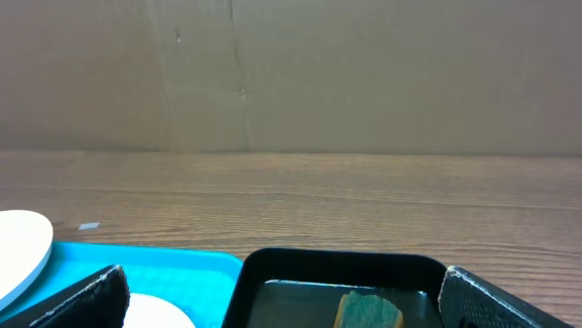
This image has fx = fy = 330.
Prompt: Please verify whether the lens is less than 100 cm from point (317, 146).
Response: yes

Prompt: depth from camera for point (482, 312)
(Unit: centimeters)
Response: 7.6 cm

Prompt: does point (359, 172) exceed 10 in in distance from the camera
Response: yes

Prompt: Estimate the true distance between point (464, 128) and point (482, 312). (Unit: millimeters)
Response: 585 mm

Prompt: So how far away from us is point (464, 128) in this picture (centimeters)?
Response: 58.9 cm

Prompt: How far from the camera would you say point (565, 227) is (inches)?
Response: 15.9 in

